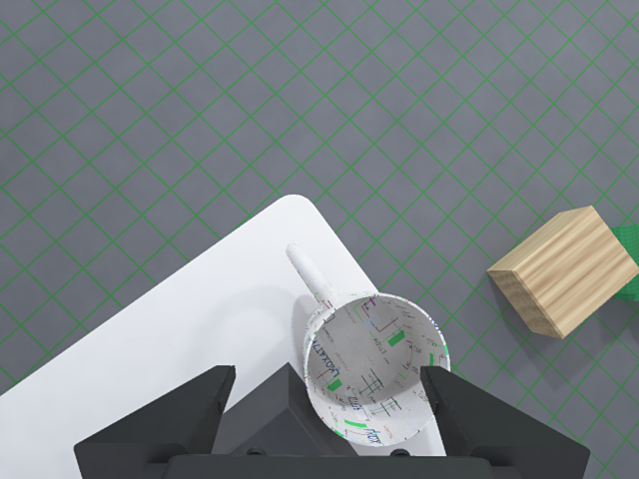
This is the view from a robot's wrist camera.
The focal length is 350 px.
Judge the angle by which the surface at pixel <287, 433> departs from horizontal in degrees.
About 0°.
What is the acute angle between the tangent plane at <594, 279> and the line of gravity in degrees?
About 90°.
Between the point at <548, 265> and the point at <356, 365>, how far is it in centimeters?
About 13.5 cm.
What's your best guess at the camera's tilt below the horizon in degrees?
About 83°.
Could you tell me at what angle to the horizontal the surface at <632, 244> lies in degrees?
About 90°.
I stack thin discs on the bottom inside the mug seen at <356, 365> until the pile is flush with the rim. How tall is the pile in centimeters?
About 5.6 cm.
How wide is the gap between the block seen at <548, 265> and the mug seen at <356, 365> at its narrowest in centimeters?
About 7.1 cm.
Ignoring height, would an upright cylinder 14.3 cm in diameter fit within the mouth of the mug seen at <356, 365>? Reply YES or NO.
NO.
